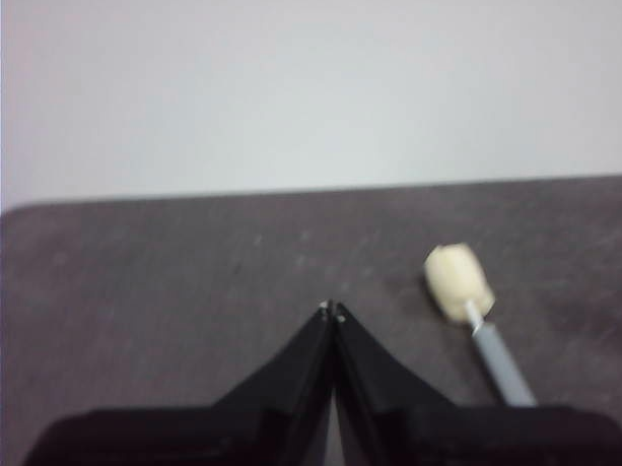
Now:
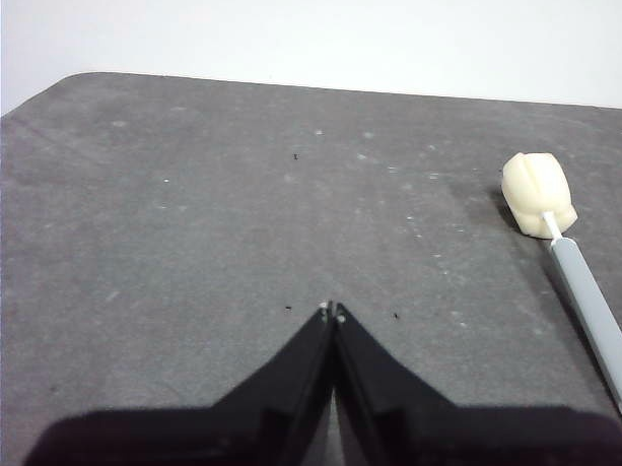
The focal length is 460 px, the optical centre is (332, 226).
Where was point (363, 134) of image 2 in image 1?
[300, 236]
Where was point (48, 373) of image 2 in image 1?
out of view
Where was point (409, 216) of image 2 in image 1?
hidden
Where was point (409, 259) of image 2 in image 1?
hidden
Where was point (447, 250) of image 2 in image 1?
hidden
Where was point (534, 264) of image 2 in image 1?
[462, 354]
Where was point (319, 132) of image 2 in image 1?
[258, 239]
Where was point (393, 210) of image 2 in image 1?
hidden
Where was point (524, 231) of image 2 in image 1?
[449, 322]
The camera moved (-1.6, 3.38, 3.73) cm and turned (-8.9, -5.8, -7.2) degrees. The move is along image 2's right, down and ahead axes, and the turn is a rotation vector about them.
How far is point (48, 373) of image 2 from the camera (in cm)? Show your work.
In image 1: out of view, so can't triangulate
Depth ≈ 24.9 cm
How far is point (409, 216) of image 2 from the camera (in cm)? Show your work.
In image 1: hidden, so can't triangulate
Depth ≈ 42.5 cm
